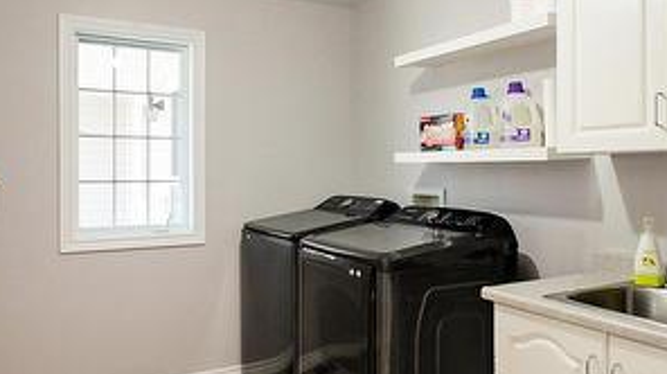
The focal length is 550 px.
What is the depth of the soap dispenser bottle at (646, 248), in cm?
189.9
